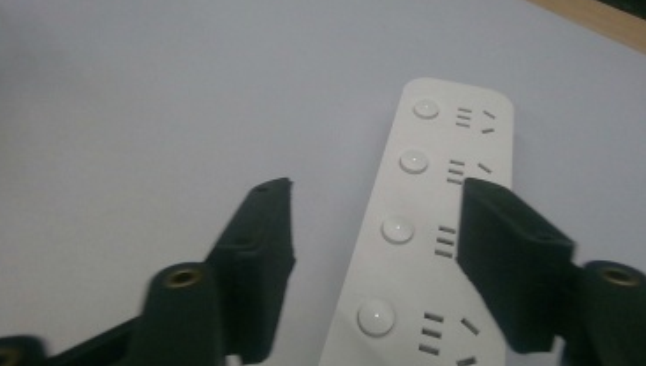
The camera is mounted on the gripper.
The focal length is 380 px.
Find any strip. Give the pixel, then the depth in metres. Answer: (430,236), 0.167 metres
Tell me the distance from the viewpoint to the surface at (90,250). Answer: around 0.202 metres
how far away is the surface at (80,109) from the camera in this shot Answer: around 0.267 metres
